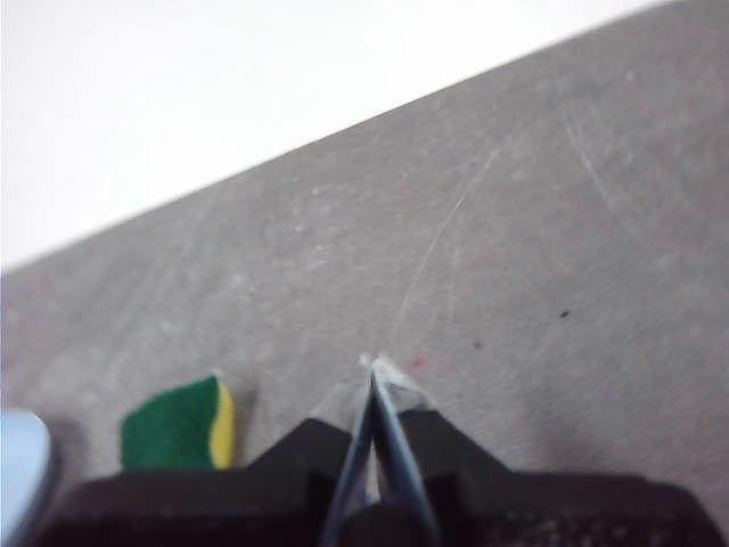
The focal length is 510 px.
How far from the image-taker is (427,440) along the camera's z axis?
88 mm

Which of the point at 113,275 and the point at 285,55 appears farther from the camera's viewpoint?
the point at 285,55

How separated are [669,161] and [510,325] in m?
0.189

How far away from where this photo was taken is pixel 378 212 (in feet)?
1.615

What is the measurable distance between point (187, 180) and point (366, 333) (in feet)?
1.783

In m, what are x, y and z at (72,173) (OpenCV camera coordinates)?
(-0.447, -0.146, 0.766)

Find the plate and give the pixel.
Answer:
(21, 467)

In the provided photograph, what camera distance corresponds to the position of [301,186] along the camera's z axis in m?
0.631

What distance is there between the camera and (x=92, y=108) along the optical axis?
721 mm

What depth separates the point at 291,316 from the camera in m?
0.405

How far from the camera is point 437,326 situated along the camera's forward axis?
329 millimetres

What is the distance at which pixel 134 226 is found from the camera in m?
0.759

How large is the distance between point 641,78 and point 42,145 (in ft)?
2.546

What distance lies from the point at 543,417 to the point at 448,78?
59.3 cm

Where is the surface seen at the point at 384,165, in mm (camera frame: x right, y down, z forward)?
(12, -121, 583)

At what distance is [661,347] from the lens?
10.03 inches

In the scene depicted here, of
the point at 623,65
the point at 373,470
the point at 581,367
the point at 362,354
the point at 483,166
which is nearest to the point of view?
the point at 373,470

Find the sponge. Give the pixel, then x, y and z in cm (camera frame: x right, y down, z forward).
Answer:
[180,425], at (-11.0, 8.7, 29.3)

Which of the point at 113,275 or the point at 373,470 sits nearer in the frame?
the point at 373,470
